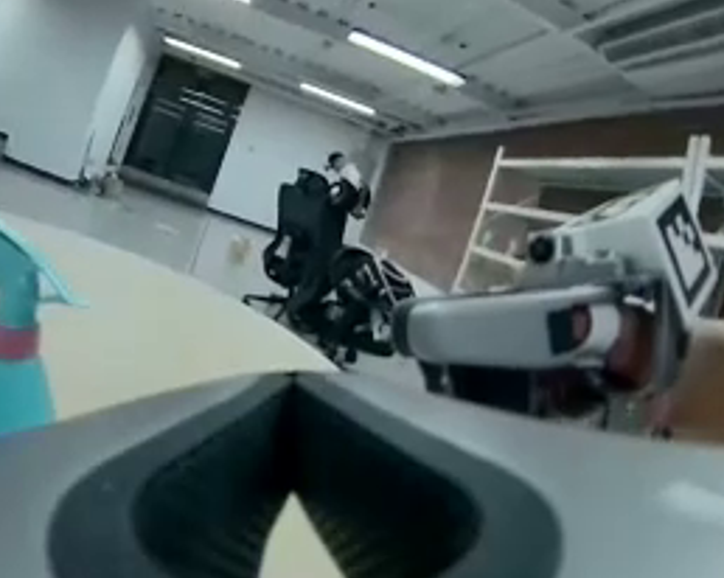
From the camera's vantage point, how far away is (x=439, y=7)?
10.256ft

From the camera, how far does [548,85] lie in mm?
4066

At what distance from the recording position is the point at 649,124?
314.6 cm

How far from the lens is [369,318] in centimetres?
211.8

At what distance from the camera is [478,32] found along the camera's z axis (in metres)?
3.43

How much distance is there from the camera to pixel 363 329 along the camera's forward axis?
2127 mm

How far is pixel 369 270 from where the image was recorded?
2.10 m
